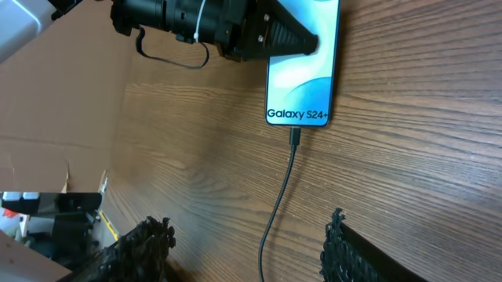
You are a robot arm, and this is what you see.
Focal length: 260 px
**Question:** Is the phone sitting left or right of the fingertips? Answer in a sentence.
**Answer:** Compared with the jaws, the phone is off to the right.

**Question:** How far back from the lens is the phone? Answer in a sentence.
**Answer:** The range from the camera to the phone is 0.283 m.

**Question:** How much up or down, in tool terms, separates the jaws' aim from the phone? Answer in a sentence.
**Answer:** According to the wrist camera, the phone sits relative to the claw's center line at 0.019 m up.

